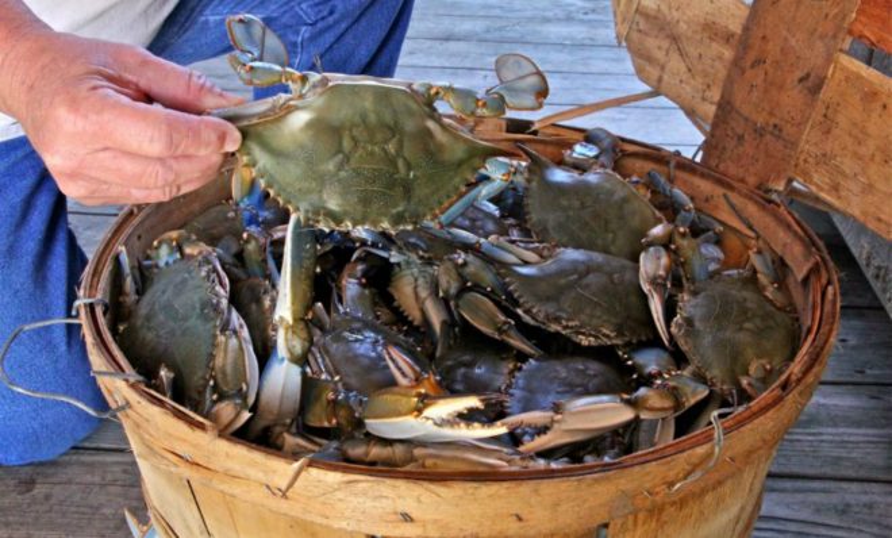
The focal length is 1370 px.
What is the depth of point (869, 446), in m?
1.06
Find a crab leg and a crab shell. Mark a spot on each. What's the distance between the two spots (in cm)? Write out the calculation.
Crab leg: pixel (288, 331), depth: about 77.8 cm
Crab shell: pixel (356, 153), depth: about 73.7 cm
Difference in the image plane: about 10.6 cm
Depth difference = 77.8 - 73.7 = 4.1 cm
Total distance = sqrt(difference in the image plane^2 + depth difference^2) = sqrt(10.6^2 + 4.1^2) = 11.4 cm
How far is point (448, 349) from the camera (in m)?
0.83
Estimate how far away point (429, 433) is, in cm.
71.8
